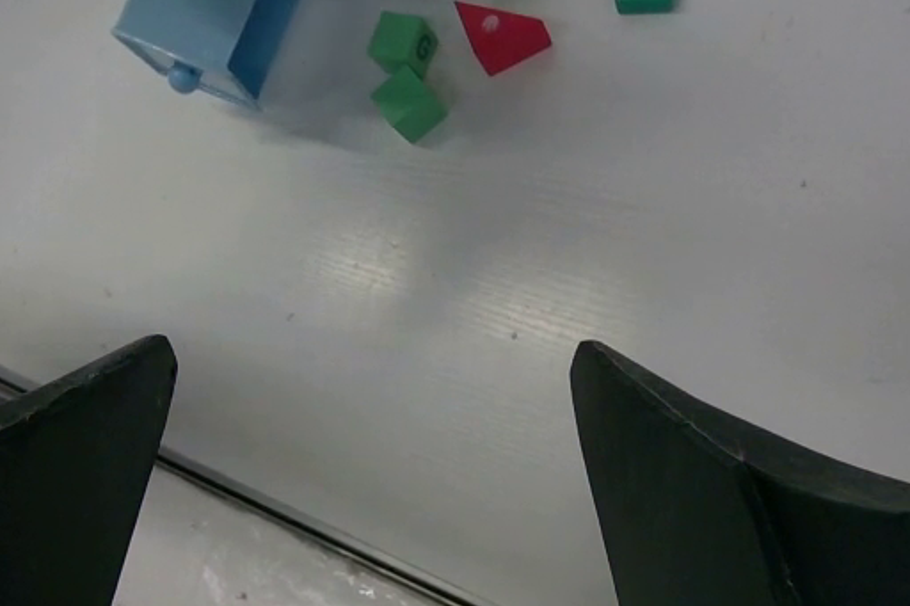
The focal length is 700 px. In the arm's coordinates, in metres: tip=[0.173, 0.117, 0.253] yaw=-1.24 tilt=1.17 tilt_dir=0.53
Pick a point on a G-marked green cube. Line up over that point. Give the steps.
G-marked green cube: pixel (406, 39)
Where the gripper would land: (588, 408)
Error right in the image ≈ -0.087 m
Error up in the image ≈ 0.218 m
Image right, in the arm's axes = (cos(yaw), sin(yaw)) = (cos(-1.24), sin(-1.24)) = (0.325, -0.946)
Image up, in the arm's axes = (-sin(yaw), cos(yaw)) = (0.946, 0.325)
Move = error right × image right + error up × image up = -0.087 × (0.325, -0.946) + 0.218 × (0.946, 0.325) = (0.178, 0.153) m
Goal = tip + move = (0.173, 0.117) + (0.178, 0.153) = (0.351, 0.270) m
Distance to move = √(0.178² + 0.153²) = 0.235 m
Lined up already (within 0.02 m)? 0.235 ≥ 0.02, so no
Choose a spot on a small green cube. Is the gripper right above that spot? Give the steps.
Small green cube: pixel (406, 102)
Where the gripper would land: (588, 408)
Error right in the image ≈ -0.088 m
Error up in the image ≈ 0.177 m
Image right, in the arm's axes = (cos(yaw), sin(yaw)) = (cos(-1.24), sin(-1.24)) = (0.325, -0.946)
Image up, in the arm's axes = (-sin(yaw), cos(yaw)) = (0.946, 0.325)
Move = error right × image right + error up × image up = -0.088 × (0.325, -0.946) + 0.177 × (0.946, 0.325) = (0.139, 0.141) m
Goal = tip + move = (0.173, 0.117) + (0.139, 0.141) = (0.312, 0.258) m
Distance to move = √(0.139² + 0.141²) = 0.198 m
Lined up (within 0.02 m)? 0.198 ≥ 0.02, so no
